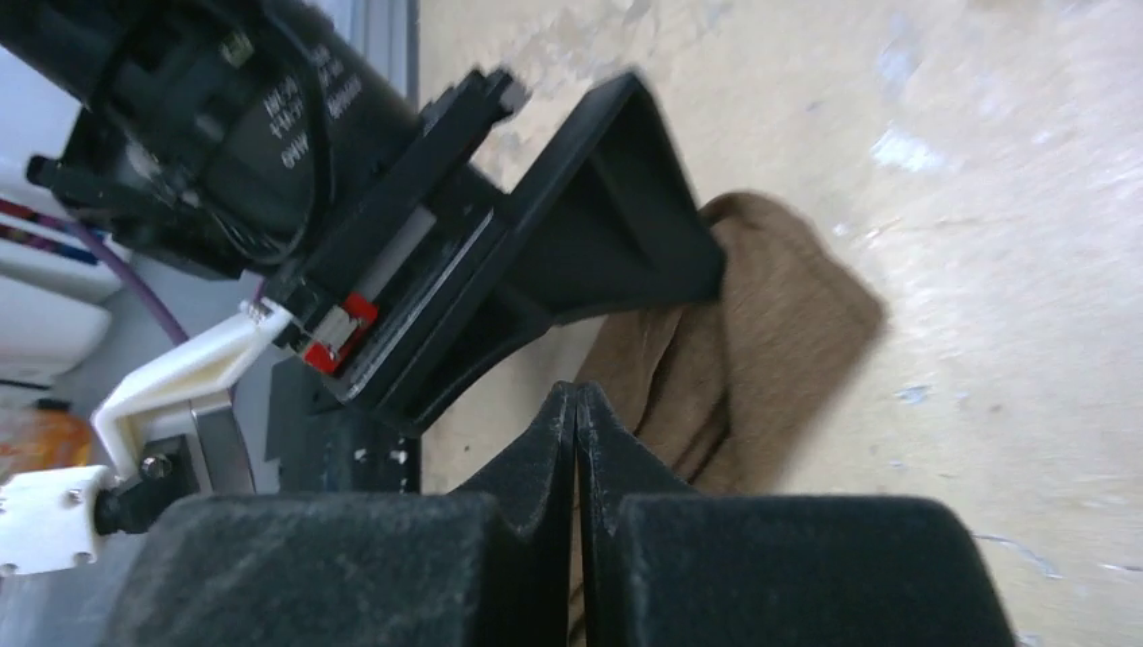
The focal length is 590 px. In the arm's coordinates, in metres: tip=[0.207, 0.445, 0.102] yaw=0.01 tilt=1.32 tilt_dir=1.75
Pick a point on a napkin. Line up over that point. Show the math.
Napkin: at (768, 324)
Going straight down, the gripper lands at: (705, 444)
Error right in the image ≈ 0.031 m
Error up in the image ≈ 0.037 m
Image right, in the arm's axes = (cos(yaw), sin(yaw)) = (cos(0.01), sin(0.01)) = (1.000, 0.010)
Image up, in the arm's axes = (-sin(yaw), cos(yaw)) = (-0.010, 1.000)
Move = error right × image right + error up × image up = 0.031 × (1.000, 0.010) + 0.037 × (-0.010, 1.000) = (0.031, 0.037) m
Goal = tip + move = (0.207, 0.445) + (0.031, 0.037) = (0.238, 0.482) m
Length of the move = √(0.031² + 0.037²) = 0.048 m
Lined up before the move (within 0.02 m)? 0.048 ≥ 0.02, so no
